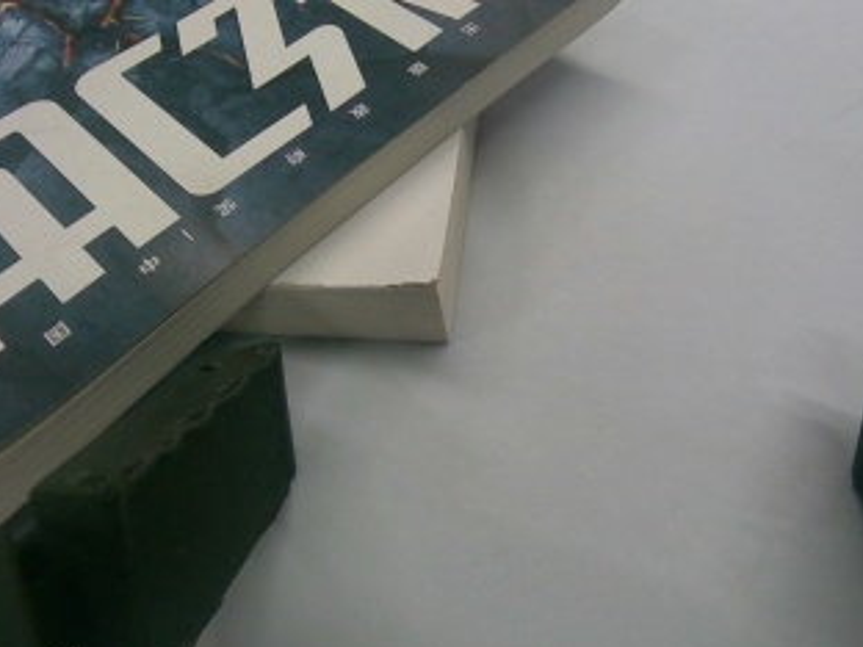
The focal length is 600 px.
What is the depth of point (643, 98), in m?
0.136
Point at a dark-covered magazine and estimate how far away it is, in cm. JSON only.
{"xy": [142, 181], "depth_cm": 9.2}
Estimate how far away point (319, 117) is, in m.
0.098
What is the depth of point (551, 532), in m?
0.093
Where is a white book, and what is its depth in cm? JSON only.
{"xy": [380, 264], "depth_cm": 9.3}
